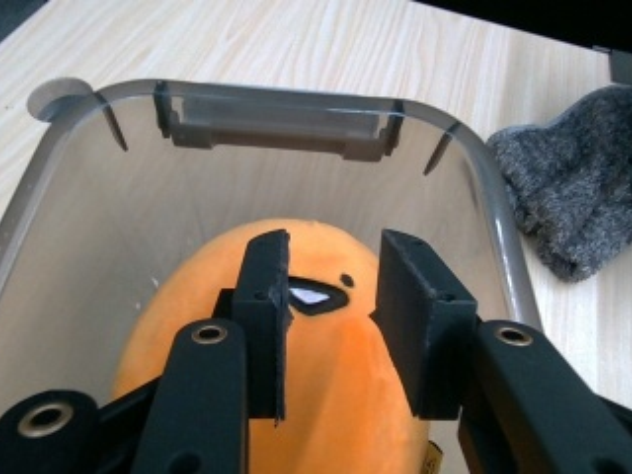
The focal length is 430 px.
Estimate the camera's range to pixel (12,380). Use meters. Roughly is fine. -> 0.12
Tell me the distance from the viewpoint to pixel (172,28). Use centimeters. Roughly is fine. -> 38
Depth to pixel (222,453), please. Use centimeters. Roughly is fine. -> 5
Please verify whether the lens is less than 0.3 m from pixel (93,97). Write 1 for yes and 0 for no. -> 1
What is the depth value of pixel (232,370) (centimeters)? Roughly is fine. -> 6
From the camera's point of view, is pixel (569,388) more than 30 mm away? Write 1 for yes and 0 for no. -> 1
